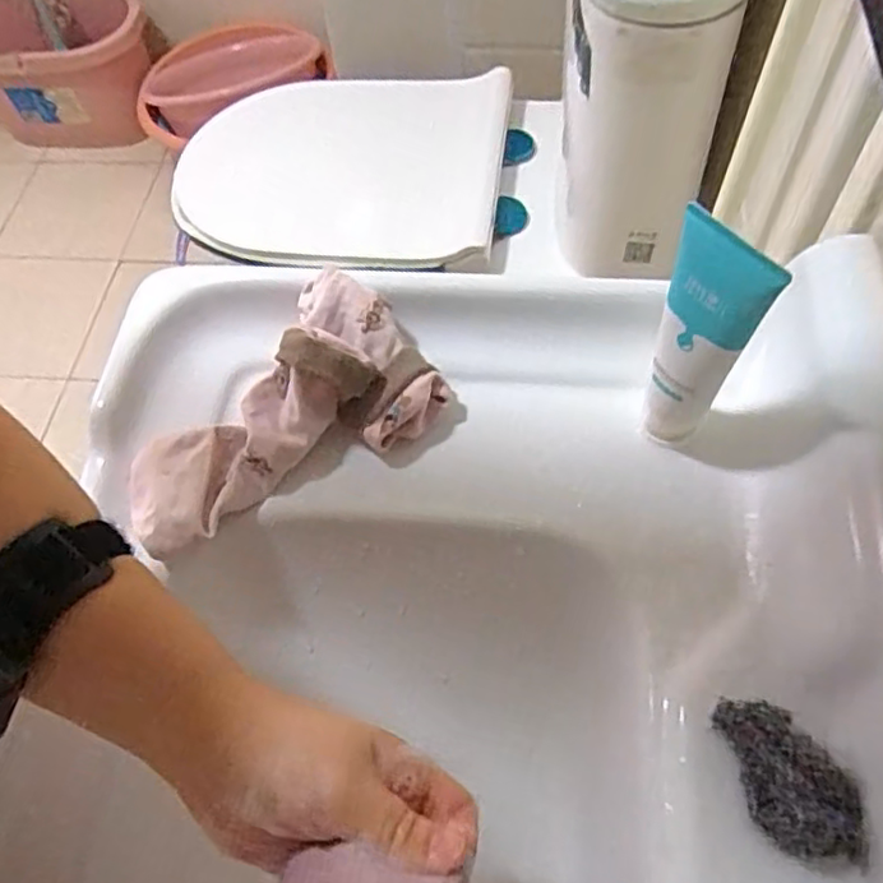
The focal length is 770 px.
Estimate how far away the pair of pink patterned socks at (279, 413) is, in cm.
48.8
